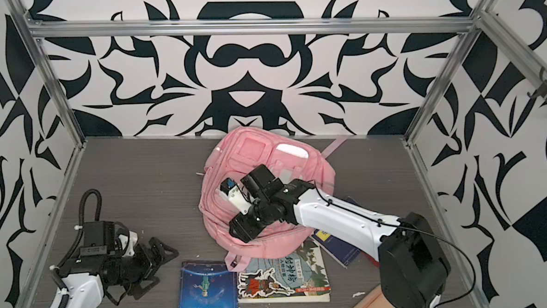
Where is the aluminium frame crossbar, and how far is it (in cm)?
(34, 28), 95.0 cm
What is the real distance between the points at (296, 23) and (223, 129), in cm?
44.0
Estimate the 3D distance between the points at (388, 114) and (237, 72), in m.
0.560
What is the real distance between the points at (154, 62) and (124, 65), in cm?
9.2
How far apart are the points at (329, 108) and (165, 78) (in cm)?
55.8
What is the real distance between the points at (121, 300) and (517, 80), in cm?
102.2
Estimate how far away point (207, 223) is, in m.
0.969
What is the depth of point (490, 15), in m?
0.904
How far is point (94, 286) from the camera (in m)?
0.572
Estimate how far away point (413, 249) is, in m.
0.561
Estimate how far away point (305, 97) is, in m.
1.169
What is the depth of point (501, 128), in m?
0.875
